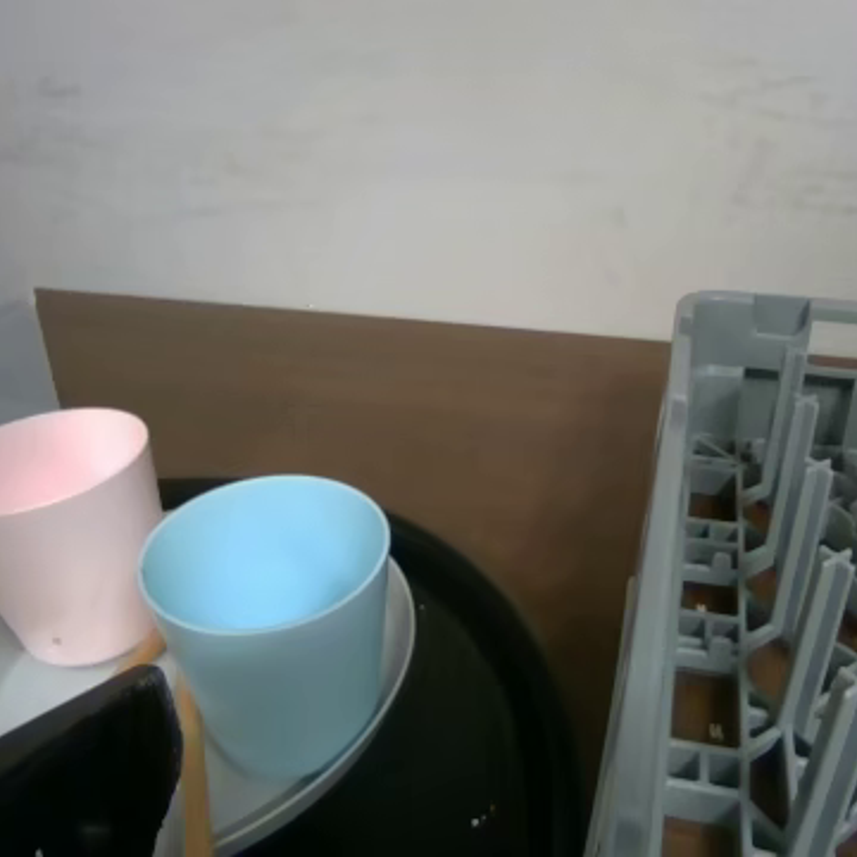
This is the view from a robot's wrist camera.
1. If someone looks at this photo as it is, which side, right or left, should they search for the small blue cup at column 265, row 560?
left
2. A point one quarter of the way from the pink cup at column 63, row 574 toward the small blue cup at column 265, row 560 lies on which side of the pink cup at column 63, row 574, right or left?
right
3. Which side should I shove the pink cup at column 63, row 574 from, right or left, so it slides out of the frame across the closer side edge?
right
